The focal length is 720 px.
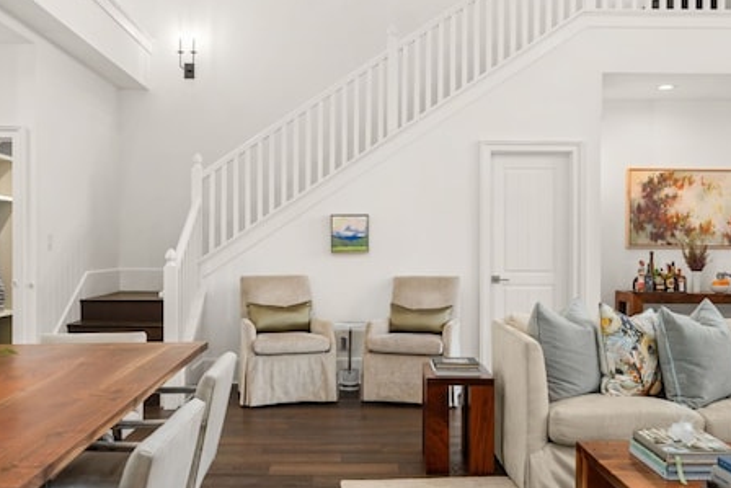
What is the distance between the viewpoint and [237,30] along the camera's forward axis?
7.48 meters

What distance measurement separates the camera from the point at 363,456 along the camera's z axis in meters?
4.17

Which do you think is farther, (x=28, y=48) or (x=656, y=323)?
(x=28, y=48)

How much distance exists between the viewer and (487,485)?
144 inches

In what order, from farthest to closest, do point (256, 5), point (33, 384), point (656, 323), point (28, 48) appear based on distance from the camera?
point (256, 5) > point (28, 48) > point (656, 323) > point (33, 384)

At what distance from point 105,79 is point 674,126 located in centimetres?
563

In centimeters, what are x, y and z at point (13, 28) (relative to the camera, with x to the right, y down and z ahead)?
(-245, -150, 498)

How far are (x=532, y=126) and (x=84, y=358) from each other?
460cm

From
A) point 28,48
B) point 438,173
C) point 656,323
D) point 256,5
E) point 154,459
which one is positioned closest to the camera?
point 154,459

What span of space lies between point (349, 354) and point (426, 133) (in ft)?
6.61

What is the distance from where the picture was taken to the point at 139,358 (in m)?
2.72

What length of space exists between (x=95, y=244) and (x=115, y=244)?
1.87 ft

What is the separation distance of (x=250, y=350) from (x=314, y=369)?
0.50 metres

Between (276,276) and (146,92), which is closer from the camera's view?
(276,276)

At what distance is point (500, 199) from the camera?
20.9 ft

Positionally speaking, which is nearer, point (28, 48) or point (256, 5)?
point (28, 48)

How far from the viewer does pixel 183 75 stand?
7444 millimetres

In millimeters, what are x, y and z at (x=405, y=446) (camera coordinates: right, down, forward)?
(241, 1226, 4378)

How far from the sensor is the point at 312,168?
739 cm

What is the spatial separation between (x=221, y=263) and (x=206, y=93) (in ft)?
7.10

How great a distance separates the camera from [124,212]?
740 centimetres

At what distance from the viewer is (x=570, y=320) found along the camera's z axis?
3759 mm

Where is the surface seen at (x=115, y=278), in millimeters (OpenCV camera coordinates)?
(-2525, 346, 7222)
